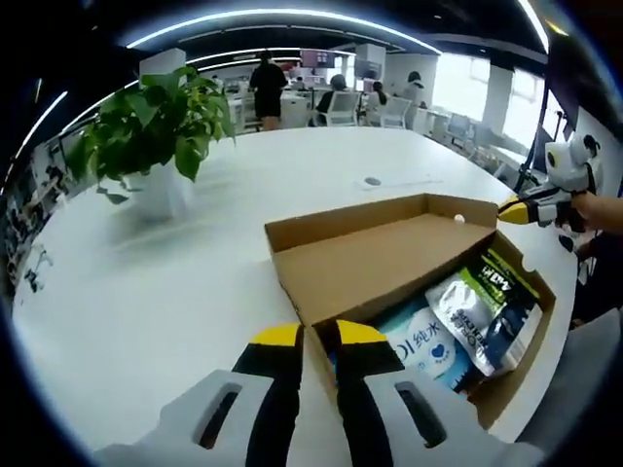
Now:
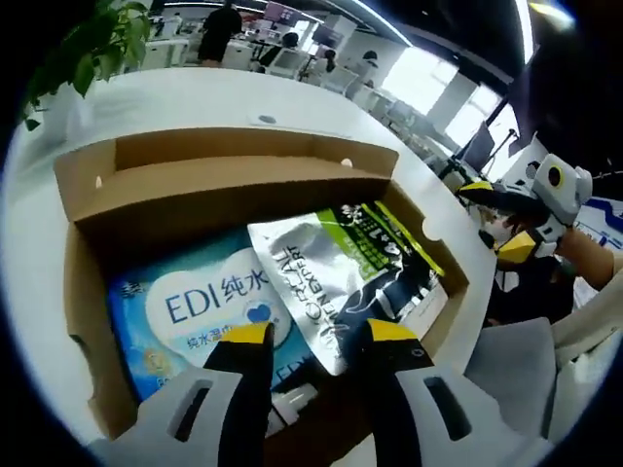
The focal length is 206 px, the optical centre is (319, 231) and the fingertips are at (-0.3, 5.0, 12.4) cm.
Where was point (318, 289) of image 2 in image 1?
[472, 326]
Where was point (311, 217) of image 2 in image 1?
[457, 278]
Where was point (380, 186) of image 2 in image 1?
[490, 237]
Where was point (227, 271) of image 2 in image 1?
[414, 328]
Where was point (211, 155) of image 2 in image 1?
[355, 229]
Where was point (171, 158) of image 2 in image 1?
[321, 237]
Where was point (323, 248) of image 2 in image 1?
[469, 298]
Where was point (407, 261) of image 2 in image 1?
[516, 293]
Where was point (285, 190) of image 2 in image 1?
[441, 266]
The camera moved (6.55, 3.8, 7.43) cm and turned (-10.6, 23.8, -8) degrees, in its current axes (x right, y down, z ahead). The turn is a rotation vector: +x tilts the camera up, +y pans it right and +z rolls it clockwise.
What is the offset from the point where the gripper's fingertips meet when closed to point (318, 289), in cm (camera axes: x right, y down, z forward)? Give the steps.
In image 1: (472, 326)
Lens distortion: too large to triangulate
Depth by eye ≈ 13.4 cm
Right of the camera = (x − centre x) × depth / focal length = (318 − 319) × 13.4 / 206 = -0.1 cm
Down from the camera = (y − centre y) × depth / focal length = (289 − 231) × 13.4 / 206 = 3.8 cm
From the fingertips = (right, down, depth) − fingertips = (-0.1, 3.8, 13.4) − (-0.3, 5.0, 12.4) = (0.2, -1.2, 1.0) cm
Between the fingers? maybe
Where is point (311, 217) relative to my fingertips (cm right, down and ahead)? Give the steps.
In image 1: (457, 278)
Lens distortion: too large to triangulate
Depth by eye ≈ 17.6 cm
Right of the camera = (x − centre x) × depth / focal length = (311 − 319) × 17.6 / 206 = -0.7 cm
Down from the camera = (y − centre y) × depth / focal length = (217 − 231) × 17.6 / 206 = -1.2 cm
From the fingertips = (right, down, depth) − fingertips = (-0.7, -1.2, 17.6) − (-0.3, 5.0, 12.4) = (-0.4, -6.2, 5.2) cm
Between the fingers? no
